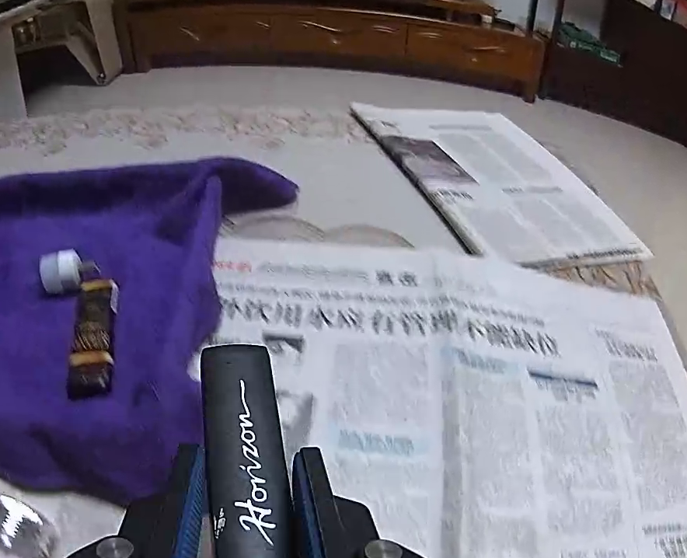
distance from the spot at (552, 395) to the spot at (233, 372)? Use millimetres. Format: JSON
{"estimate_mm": 187}
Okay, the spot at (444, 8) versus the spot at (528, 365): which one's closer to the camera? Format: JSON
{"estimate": "spot at (528, 365)"}
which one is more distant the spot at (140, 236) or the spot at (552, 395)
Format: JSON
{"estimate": "spot at (140, 236)"}
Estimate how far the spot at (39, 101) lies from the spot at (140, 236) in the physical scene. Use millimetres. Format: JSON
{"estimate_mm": 1967}
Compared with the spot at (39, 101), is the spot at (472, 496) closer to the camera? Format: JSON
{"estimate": true}
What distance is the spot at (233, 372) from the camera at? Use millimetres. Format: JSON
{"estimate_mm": 130}
